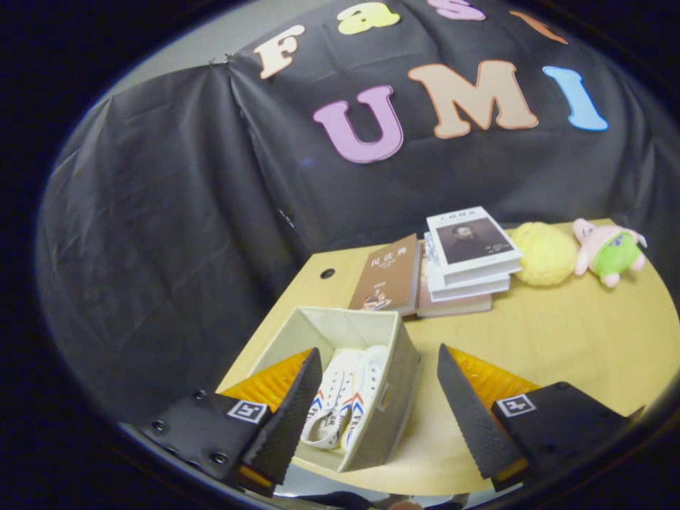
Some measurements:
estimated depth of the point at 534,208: 58.0 cm
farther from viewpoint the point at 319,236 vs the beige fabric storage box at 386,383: the point at 319,236
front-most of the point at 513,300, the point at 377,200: the point at 513,300
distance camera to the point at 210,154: 75.7 cm
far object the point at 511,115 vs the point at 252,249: the point at 252,249
